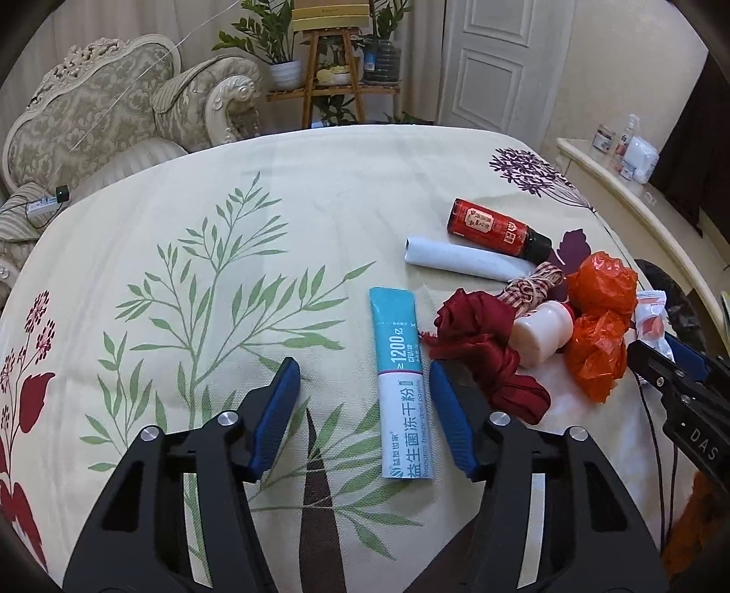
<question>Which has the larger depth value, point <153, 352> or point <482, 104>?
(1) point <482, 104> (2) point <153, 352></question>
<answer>1</answer>
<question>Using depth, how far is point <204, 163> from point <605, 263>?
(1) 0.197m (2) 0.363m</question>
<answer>2</answer>
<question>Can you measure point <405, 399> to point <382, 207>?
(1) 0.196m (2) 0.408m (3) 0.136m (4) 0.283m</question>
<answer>3</answer>
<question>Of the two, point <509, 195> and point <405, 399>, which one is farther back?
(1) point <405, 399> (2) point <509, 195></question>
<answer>2</answer>
